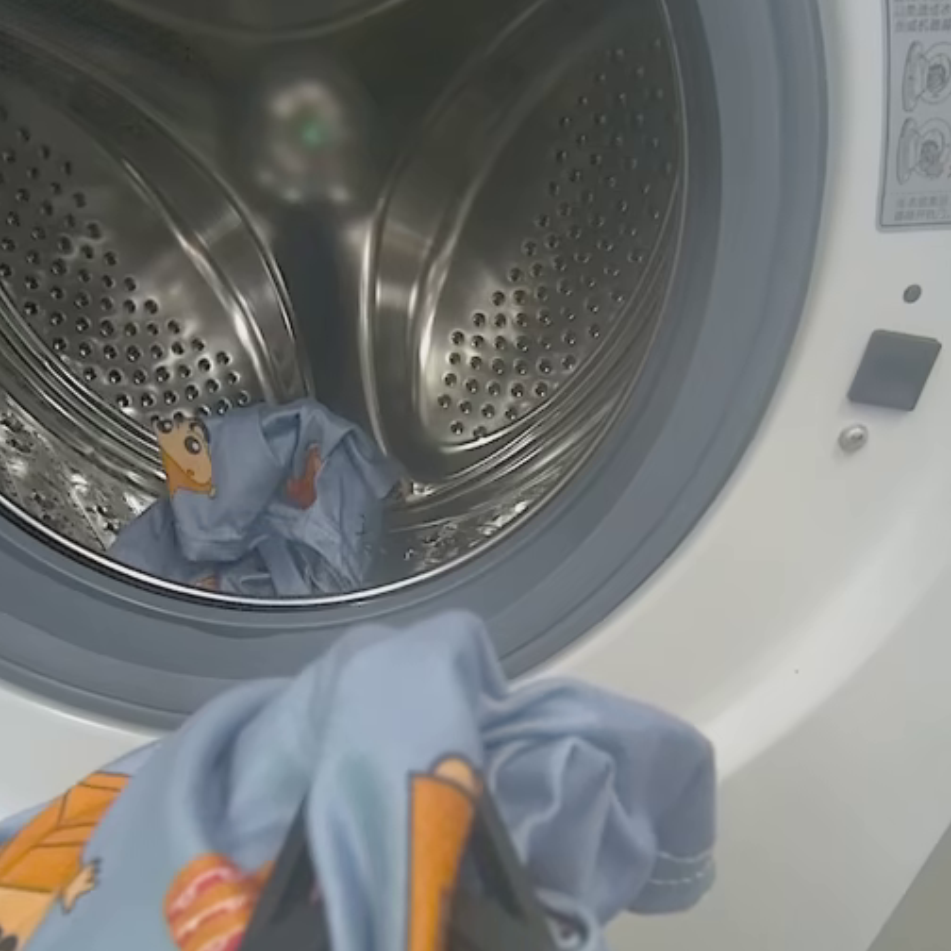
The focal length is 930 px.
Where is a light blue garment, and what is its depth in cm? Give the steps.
Position in the image: (259, 527)
Edge pixels: (167, 469), (378, 528)
Size in the image = √((378 − 167)² + (528 − 469)²) = 219 px
Real size ≈ 10.9 cm
Depth = focal length × real size ÷ size in the image = 930 × 10.9 ÷ 219 = 46.3 cm
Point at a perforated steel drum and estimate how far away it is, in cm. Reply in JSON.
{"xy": [208, 183], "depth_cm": 54.3}
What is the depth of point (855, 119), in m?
0.238
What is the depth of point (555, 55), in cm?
52.3
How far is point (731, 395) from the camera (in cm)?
27.7
